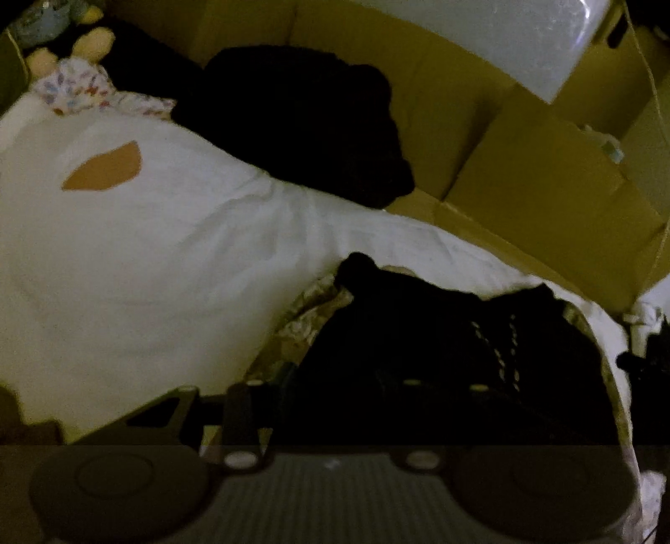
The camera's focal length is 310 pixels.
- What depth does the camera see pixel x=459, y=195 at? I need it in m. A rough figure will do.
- 0.41 meters
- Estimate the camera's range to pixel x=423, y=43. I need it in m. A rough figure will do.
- 0.27 meters
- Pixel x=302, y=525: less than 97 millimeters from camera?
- yep
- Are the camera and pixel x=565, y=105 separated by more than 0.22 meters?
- yep
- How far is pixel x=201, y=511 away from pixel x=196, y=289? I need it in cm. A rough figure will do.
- 21 centimeters
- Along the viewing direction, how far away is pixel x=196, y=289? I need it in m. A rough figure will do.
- 0.23 meters
